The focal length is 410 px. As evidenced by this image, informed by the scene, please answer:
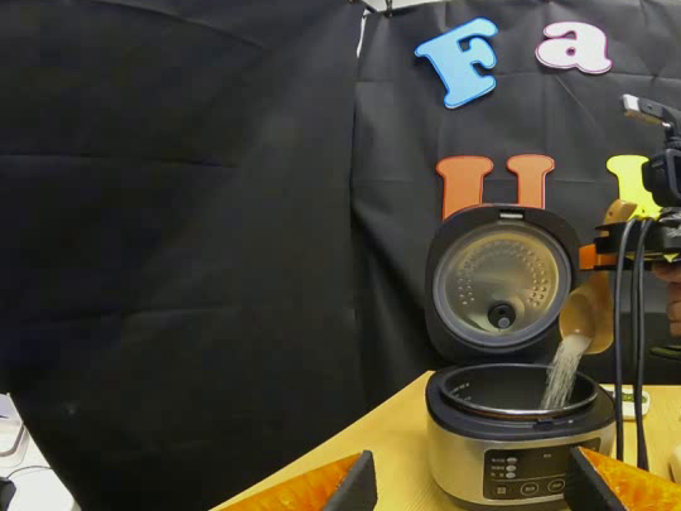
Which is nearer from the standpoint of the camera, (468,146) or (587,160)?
(587,160)

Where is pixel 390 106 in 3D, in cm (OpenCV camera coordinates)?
(12.0, -51.0, 114.3)

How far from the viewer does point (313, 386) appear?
104.1cm

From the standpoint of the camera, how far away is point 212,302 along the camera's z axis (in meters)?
0.883

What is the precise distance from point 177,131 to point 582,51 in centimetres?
110.2

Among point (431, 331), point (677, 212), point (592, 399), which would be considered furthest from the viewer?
point (431, 331)

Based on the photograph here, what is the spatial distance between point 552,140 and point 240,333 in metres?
0.967

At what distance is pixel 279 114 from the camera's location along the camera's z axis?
0.996 metres

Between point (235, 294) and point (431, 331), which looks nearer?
point (431, 331)

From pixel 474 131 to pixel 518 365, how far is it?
792 mm

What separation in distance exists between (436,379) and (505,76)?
0.992 m

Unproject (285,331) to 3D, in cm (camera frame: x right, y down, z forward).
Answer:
(-14.6, 20.9, 100.1)

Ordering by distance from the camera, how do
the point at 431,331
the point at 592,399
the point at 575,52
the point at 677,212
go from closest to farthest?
the point at 677,212 → the point at 592,399 → the point at 431,331 → the point at 575,52

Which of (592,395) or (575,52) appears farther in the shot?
(575,52)

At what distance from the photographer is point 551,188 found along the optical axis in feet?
3.011

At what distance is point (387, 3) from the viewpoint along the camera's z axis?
1.195m

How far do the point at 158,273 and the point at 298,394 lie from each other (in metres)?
0.499

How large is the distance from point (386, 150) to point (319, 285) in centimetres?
47.0

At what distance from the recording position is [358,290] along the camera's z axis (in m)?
1.166

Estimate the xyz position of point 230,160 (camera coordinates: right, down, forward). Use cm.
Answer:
(-27.6, -24.9, 91.6)

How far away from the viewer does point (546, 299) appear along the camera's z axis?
1.637 feet

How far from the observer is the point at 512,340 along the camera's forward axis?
1.686 feet

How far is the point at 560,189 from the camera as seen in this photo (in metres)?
0.907
